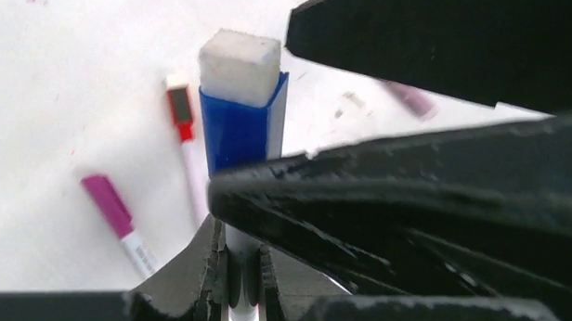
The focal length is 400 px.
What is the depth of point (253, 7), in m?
0.273
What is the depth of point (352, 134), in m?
0.282
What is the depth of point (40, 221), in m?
0.237
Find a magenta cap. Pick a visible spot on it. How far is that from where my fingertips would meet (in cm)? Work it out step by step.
Where the fingertips would meet: pixel (246, 221), depth ≈ 14.9 cm
Magenta cap: pixel (98, 186), depth ≈ 23.7 cm
Ahead = object depth - fingertip depth = 23.7 - 14.9 = 8.8 cm
Right of the fingertips ≈ -8.8 cm
Down from the fingertips ≈ -1.0 cm
Total distance = sqrt(ahead^2 + right^2 + down^2) = sqrt(8.8^2 + (-8.8)^2 + (-1.0)^2) = 12.5 cm
